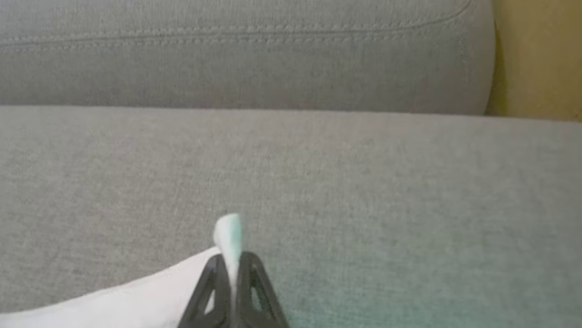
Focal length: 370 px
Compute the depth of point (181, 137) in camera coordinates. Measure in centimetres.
Maybe 16.4 cm.
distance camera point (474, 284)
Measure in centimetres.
Point (474, 284) sits about 11.3 cm away.
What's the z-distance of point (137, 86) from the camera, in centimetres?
About 31.0 cm from the camera.
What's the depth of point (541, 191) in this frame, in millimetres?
141 mm or so.
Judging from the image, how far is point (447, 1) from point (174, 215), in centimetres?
~26.3 cm
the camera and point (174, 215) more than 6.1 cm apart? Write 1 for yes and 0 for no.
1
